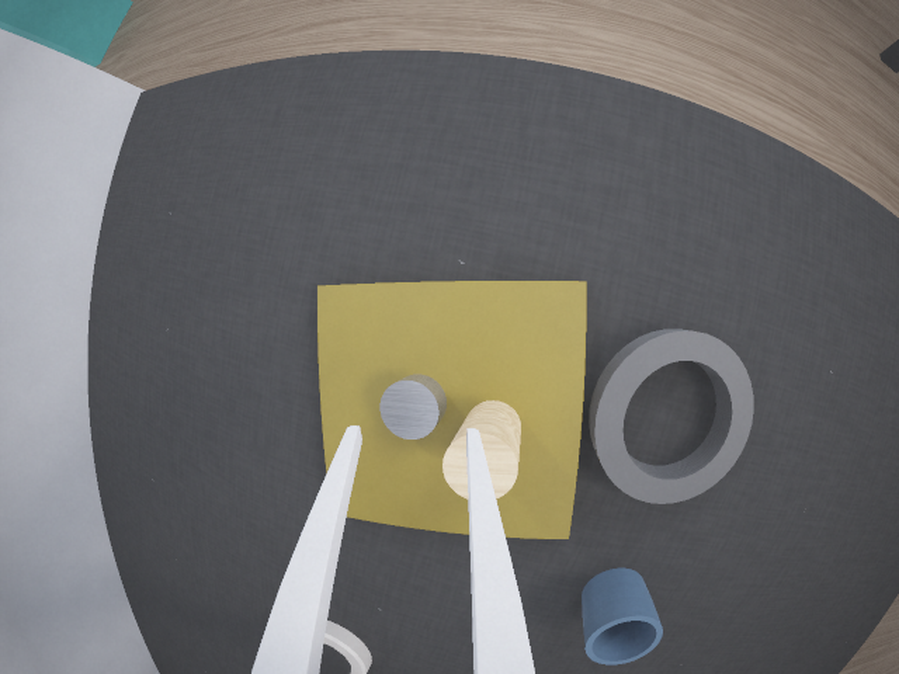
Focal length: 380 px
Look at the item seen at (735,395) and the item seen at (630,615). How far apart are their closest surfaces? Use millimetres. approximately 70 millimetres
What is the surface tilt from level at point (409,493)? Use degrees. approximately 0°
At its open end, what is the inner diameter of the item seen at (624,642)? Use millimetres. approximately 45 millimetres
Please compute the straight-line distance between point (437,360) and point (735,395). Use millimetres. approximately 191 millimetres
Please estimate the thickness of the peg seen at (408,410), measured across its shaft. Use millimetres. approximately 36 millimetres
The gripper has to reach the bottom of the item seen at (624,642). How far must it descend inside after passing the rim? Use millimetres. approximately 48 millimetres
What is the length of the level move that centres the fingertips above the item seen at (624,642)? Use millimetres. approximately 213 millimetres
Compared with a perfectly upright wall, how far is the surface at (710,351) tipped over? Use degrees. approximately 90°
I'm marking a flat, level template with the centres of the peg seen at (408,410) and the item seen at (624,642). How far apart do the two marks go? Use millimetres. approximately 217 millimetres
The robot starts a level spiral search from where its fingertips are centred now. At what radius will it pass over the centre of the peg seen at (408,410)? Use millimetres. approximately 39 millimetres
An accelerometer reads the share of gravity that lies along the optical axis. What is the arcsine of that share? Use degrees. approximately 78°
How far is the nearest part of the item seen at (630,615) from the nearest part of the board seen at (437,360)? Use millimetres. approximately 53 millimetres
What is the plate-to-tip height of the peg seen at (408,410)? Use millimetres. approximately 22 millimetres
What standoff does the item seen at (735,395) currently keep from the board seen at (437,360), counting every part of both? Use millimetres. approximately 7 millimetres
